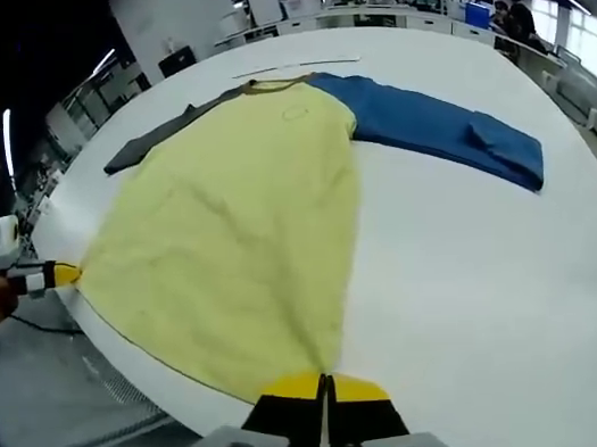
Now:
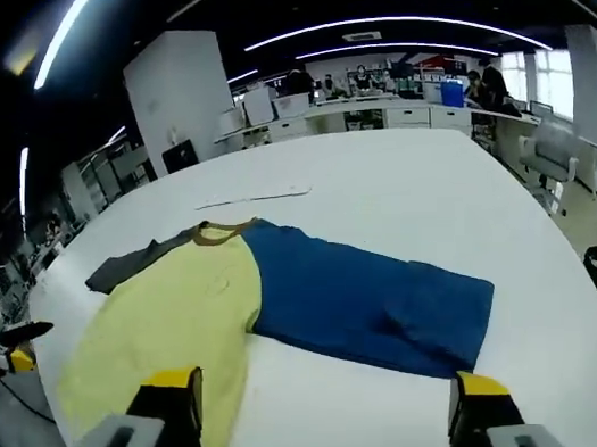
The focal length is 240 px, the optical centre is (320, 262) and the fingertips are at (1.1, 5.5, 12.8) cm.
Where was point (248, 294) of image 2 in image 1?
[336, 113]
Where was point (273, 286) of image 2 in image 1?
[362, 108]
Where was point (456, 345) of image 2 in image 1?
[526, 164]
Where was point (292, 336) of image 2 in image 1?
[397, 139]
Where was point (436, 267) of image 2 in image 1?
[496, 120]
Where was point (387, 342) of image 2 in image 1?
[477, 152]
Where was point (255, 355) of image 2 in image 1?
[362, 153]
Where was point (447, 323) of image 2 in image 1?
[517, 151]
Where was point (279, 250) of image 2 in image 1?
[355, 89]
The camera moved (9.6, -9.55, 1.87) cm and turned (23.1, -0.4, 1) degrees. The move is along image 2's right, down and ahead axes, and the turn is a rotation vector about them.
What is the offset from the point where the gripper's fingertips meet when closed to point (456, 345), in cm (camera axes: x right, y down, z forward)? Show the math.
Match in image 1: (526, 164)
Lens distortion: too large to triangulate
Depth by eye ≈ 16.2 cm
Right of the camera ≈ 10.8 cm
Down from the camera ≈ 6.6 cm
From the fingertips = (right, down, depth) - fingertips = (10.8, 6.6, 16.2) - (1.1, 5.5, 12.8) = (9.7, 1.1, 3.4) cm
Between the fingers? no
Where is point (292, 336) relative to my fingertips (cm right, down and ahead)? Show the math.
Match in image 1: (397, 139)
Lens distortion: too large to triangulate
Depth by eye ≈ 20.3 cm
Right of the camera ≈ -2.5 cm
Down from the camera ≈ 6.4 cm
From the fingertips = (right, down, depth) - fingertips = (-2.5, 6.4, 20.3) - (1.1, 5.5, 12.8) = (-3.6, 0.9, 7.5) cm
Between the fingers? no
